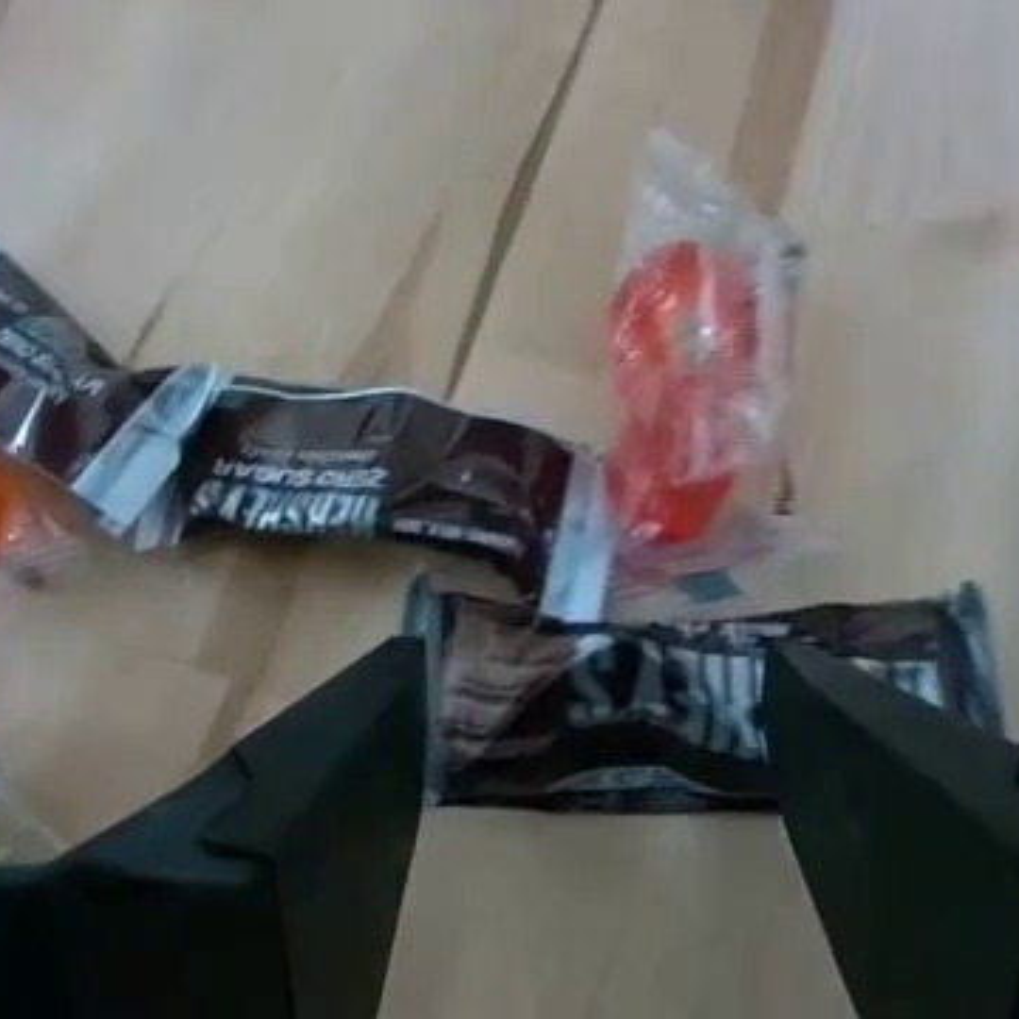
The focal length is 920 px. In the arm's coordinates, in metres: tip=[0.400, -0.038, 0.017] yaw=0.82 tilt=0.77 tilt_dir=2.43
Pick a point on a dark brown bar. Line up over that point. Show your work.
Dark brown bar: at (692, 694)
Spot straight below the gripper: (596, 695)
Gap right in the image ≈ 0.013 m
Gap up in the image ≈ 0.001 m
Image right, in the arm's axes = (cos(yaw), sin(yaw)) = (cos(0.82), sin(0.82)) = (0.682, 0.731)
Image up, in the arm's axes = (-sin(yaw), cos(yaw)) = (-0.731, 0.682)
Move = gap right × image right + gap up × image up = 0.013 × (0.682, 0.731) + 0.001 × (-0.731, 0.682) = (0.008, 0.010) m
New position = tip + move = (0.400, -0.038) + (0.008, 0.010) = (0.408, -0.028) m
Distance to move = √(0.008² + 0.010²) = 0.013 m
Lined up already (within 0.02 m)? 0.013 < 0.02, so yes
